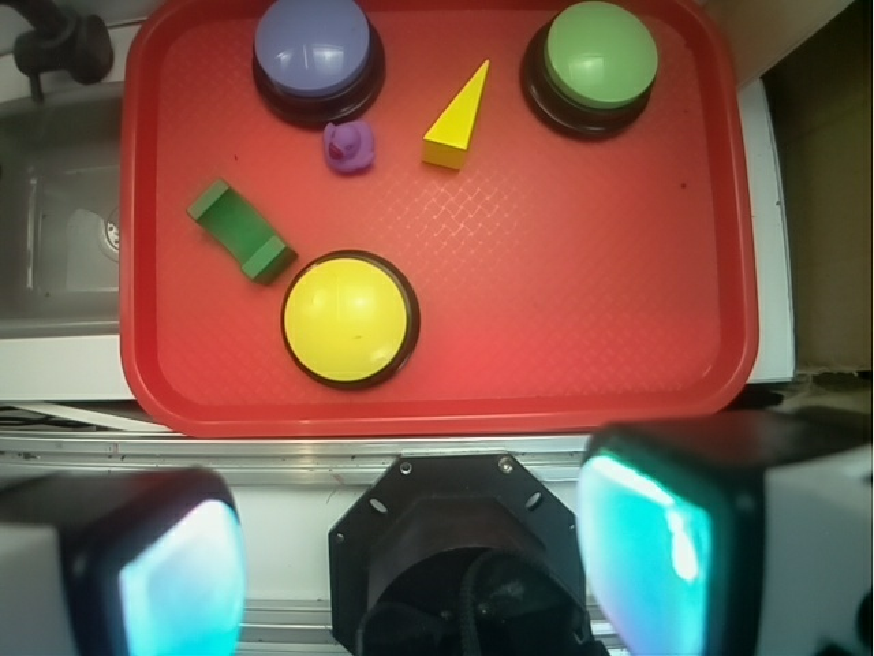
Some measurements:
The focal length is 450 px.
pixel of the yellow wedge = (459, 116)
estimated depth of the pale green button = 258 mm
purple-blue button pixel = (316, 52)
estimated width of the purple toy duck = 31 mm
